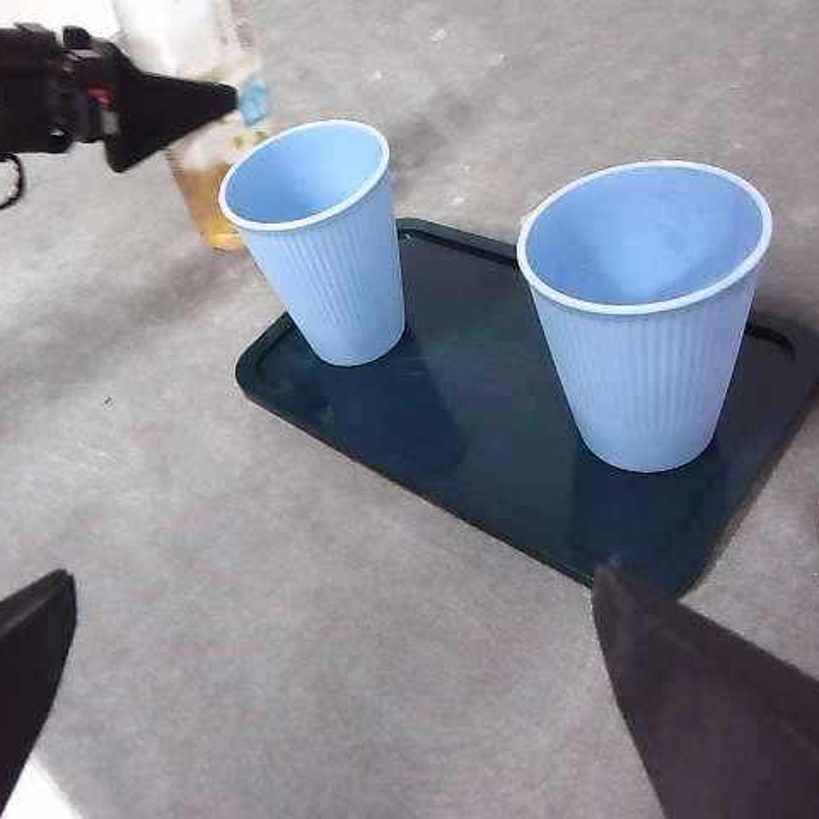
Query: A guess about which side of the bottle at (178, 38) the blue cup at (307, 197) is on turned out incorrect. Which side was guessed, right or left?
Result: left
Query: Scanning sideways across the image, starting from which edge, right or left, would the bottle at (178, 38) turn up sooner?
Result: left
